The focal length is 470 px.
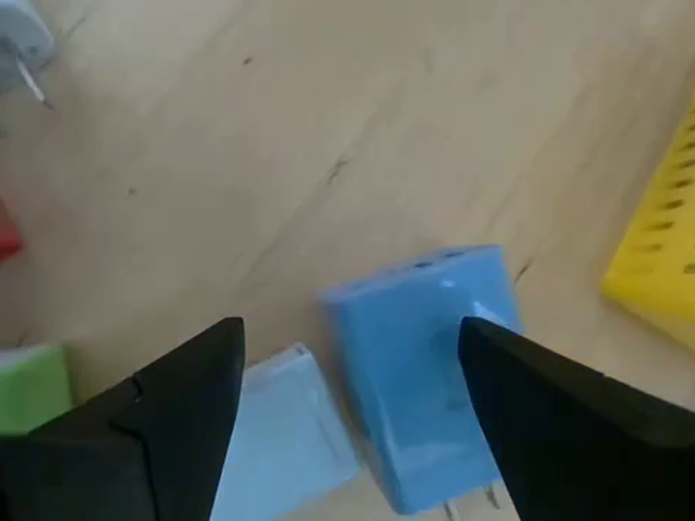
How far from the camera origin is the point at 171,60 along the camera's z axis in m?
0.118

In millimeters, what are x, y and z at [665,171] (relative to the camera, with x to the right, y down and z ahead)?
(100, -28, 153)

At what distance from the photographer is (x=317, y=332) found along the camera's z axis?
12.9 cm

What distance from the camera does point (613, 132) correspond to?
5.94 inches

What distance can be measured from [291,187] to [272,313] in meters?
0.035

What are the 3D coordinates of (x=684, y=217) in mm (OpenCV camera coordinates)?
(94, -12, 136)

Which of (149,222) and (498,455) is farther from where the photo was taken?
(149,222)

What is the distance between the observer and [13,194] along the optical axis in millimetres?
109

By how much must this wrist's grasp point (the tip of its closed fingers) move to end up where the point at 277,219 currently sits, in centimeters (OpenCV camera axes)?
(-2.2, -3.0, 1.6)

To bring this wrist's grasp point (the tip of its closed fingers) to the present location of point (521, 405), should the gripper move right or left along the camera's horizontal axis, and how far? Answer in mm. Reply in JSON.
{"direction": "right", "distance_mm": 27}

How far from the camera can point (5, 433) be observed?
0.085m

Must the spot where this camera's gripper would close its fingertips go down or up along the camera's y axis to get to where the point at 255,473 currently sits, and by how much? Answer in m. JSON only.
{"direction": "down", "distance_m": 0.031}

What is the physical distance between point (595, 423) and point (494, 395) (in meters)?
0.028

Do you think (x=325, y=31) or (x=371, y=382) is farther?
(x=325, y=31)

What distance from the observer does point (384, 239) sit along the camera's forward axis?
13.3 centimetres

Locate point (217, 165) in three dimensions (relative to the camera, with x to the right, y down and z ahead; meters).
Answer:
(-0.034, -0.025, 0.121)

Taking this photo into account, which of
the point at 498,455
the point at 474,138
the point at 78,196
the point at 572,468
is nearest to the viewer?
the point at 572,468

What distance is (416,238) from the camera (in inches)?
5.33

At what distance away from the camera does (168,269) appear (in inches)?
4.68

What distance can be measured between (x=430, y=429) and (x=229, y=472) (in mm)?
48

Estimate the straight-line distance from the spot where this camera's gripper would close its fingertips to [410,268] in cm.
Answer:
2.5

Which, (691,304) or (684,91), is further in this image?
(684,91)

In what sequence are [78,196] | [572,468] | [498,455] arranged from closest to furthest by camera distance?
[572,468]
[498,455]
[78,196]

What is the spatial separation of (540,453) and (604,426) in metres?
0.017

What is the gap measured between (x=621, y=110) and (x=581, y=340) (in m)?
0.073

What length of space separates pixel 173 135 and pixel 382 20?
67 millimetres

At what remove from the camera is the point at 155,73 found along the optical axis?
0.384 feet
